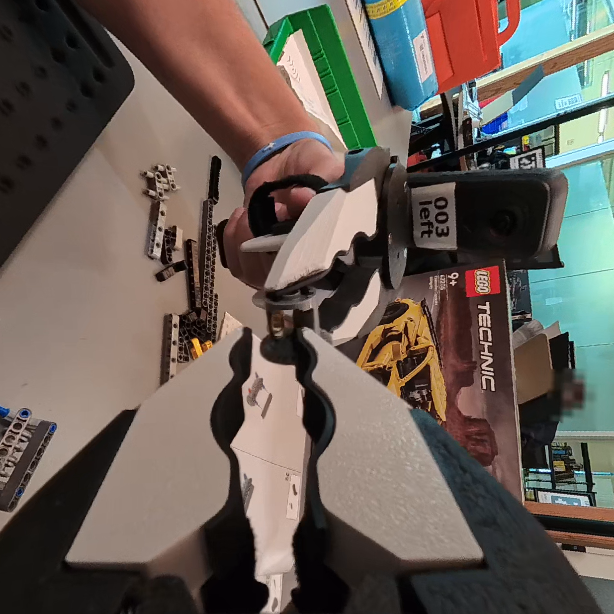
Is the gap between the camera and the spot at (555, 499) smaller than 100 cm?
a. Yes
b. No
b

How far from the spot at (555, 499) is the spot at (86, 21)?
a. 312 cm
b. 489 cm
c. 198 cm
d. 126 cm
a

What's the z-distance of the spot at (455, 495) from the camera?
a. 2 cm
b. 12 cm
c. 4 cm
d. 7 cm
d

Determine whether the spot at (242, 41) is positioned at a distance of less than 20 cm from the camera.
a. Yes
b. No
b

